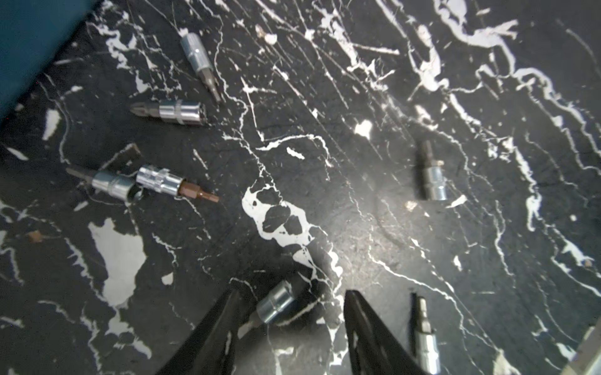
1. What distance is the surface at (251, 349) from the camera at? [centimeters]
About 10.9 cm
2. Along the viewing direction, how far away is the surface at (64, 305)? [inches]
About 4.0 in
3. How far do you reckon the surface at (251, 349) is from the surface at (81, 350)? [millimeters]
About 81 mm
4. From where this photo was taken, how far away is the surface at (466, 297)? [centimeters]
About 12.3 cm
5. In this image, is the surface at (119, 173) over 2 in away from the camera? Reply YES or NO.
YES
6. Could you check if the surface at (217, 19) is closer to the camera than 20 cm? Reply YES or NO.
YES
